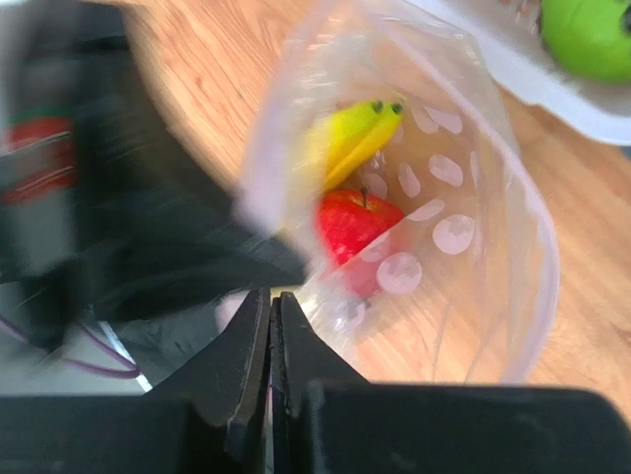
**Question:** The point at (523, 271) — depth? (in inches) Reply in plain English.
**Answer:** Maybe 15.2in.

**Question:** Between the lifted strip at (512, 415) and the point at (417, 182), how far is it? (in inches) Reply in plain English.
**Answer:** I'd need a view that shows the lifted strip, and this one doesn't.

**Question:** Would the point at (148, 235) be farther from the viewpoint than the bag at (486, 276)? Answer yes or no.
**Answer:** no

